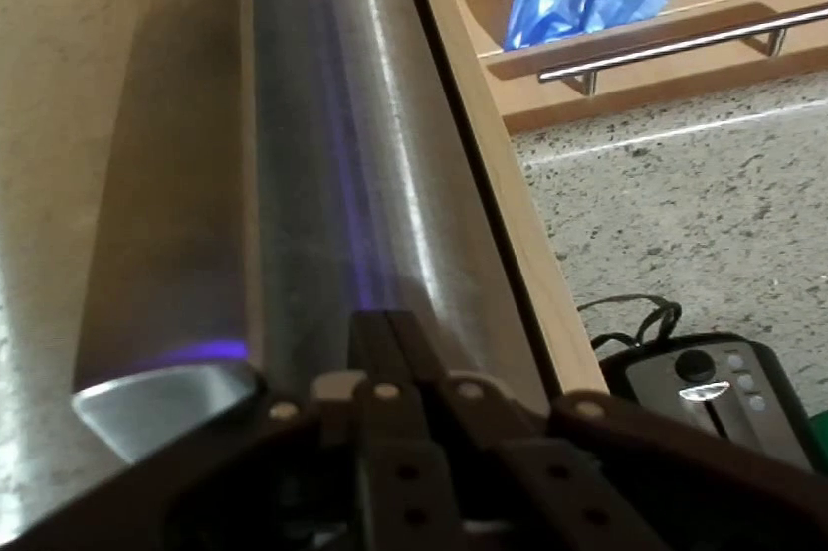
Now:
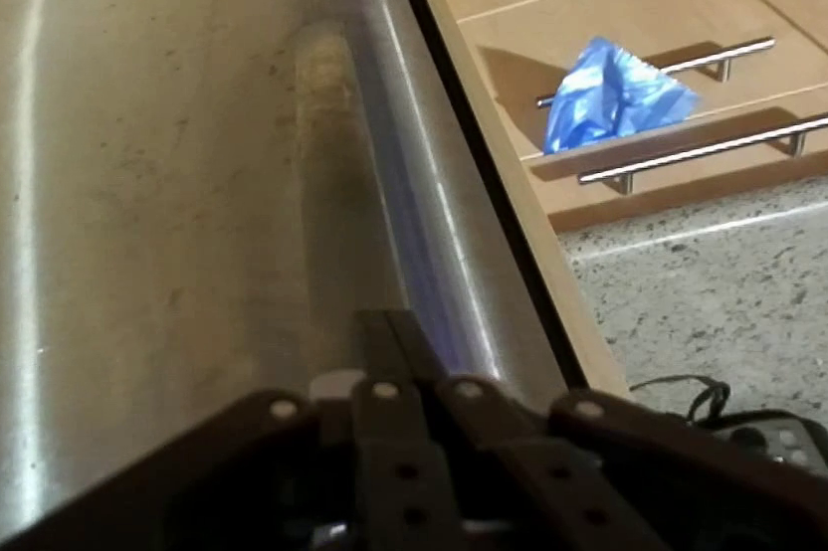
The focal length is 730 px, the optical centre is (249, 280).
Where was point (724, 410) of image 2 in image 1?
[673, 332]
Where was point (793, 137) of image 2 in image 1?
[773, 34]
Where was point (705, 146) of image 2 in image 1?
[676, 42]
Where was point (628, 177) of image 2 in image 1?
[591, 75]
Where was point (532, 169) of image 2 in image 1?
[490, 67]
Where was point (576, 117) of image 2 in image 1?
[541, 10]
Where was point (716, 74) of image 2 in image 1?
out of view
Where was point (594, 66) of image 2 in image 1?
out of view
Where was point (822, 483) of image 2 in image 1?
on the gripper
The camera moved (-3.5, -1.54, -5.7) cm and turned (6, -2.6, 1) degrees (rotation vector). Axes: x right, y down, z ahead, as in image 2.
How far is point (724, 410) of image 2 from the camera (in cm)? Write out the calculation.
Same point in image 1: (673, 332)
Lens distortion: small
Without the rotation = (673, 332) rotated by (-6, 2.6, -1) degrees = (726, 404)
Parallax in y = 404 - 410 = -6 px, too small to triangulate
Estimated depth ≈ 68.6 cm
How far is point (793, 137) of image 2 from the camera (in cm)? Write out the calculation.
Same point in image 1: (773, 34)
Lens distortion: small
Without the rotation = (773, 34) rotated by (-6, 2.6, -1) degrees = (804, 100)
Parallax in y = 100 - 137 = -37 px
Pixels from centre = 100 - 280 = -180 px
Depth = (focal length × move down - pixels from centre × move ahead) / parallax = (730 × (-1.54) - (-180) × (-5.7)) / (-37) = (-1124.2 - 1026) / (-37) = -2150.2 / (-37) = 58.1 cm
